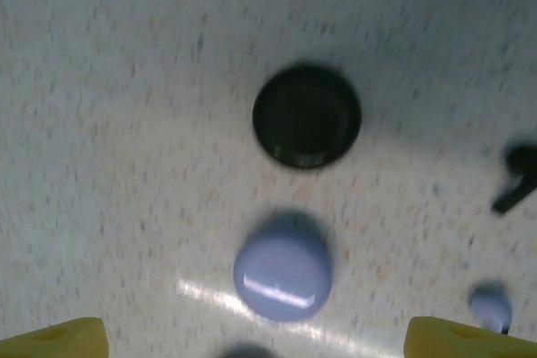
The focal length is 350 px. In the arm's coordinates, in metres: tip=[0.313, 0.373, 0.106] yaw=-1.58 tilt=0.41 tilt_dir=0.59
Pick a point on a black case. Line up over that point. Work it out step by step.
Black case: at (307, 117)
Going straight down, the gripper lands at: (292, 257)
Offset right in the picture ≈ 0.006 m
Offset up in the picture ≈ 0.064 m
Picture right, in the arm's axes = (cos(yaw), sin(yaw)) = (cos(-1.58), sin(-1.58)) = (-0.009, -1.000)
Picture up, in the arm's axes = (-sin(yaw), cos(yaw)) = (1.000, -0.009)
Move = offset right × picture right + offset up × picture up = 0.006 × (-0.009, -1.000) + 0.064 × (1.000, -0.009) = (0.064, -0.007) m
New position = tip + move = (0.313, 0.373) + (0.064, -0.007) = (0.377, 0.366) m
Distance to move = √(0.064² + (-0.007)²) = 0.064 m
Lined up already (within 0.02 m)? 0.064 ≥ 0.02, so no
